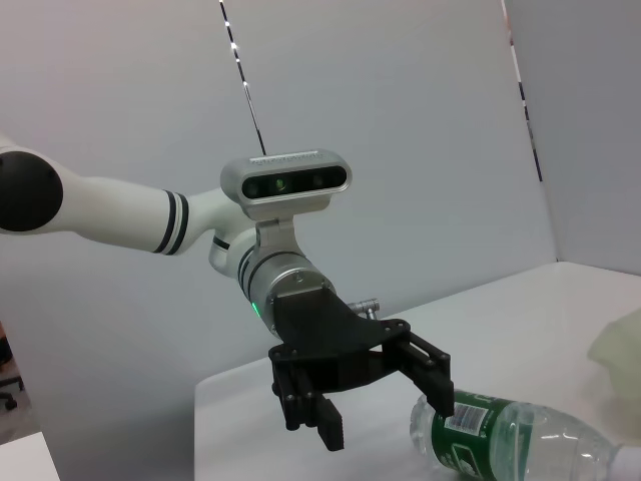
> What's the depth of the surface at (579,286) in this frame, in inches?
33 in.
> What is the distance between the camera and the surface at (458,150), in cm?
93 cm.
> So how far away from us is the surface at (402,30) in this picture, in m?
0.90 m.
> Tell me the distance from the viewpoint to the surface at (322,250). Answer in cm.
93 cm.
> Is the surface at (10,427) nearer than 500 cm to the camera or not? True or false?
True.
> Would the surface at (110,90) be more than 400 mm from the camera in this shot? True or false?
True.
